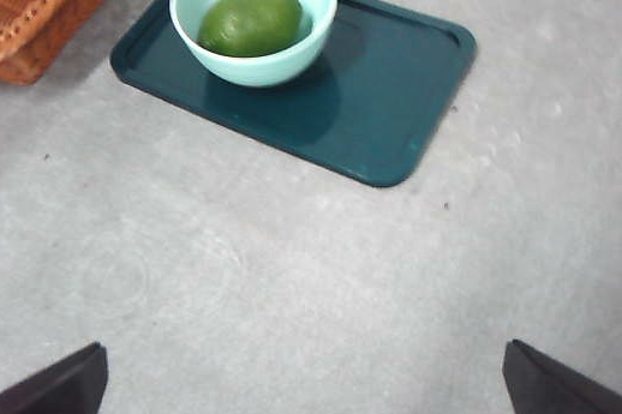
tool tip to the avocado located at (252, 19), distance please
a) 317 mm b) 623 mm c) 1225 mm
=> a
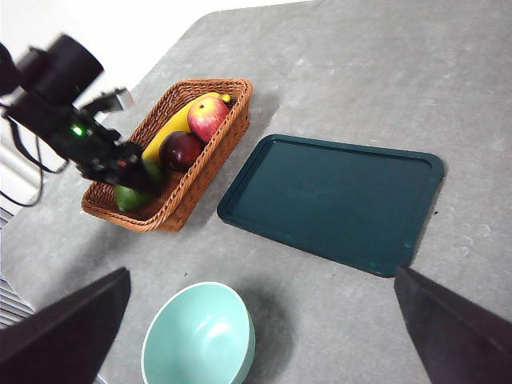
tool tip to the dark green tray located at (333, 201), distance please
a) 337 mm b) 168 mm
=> a
